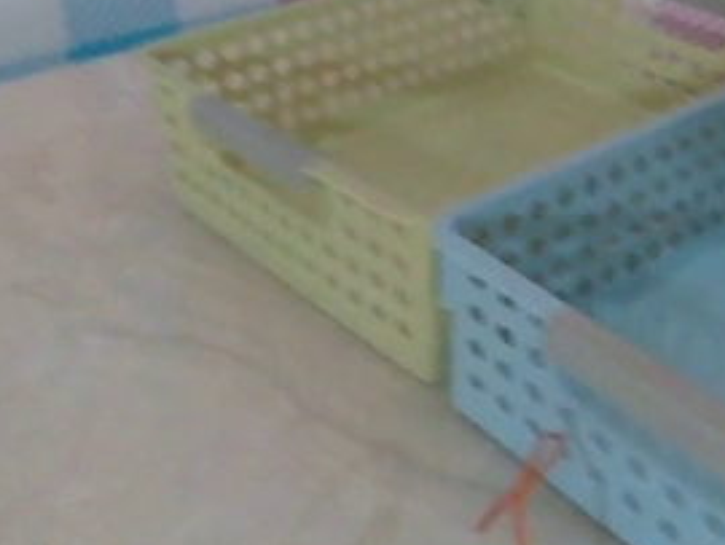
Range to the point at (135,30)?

77.4 cm

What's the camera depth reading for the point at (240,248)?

49.3 cm

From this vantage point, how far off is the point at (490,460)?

38.1 cm

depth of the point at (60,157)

58.2 cm

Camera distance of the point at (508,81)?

64.6 cm

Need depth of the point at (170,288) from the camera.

47.6 cm

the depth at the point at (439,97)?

62.3 cm

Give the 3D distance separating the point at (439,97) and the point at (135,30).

27.0 cm

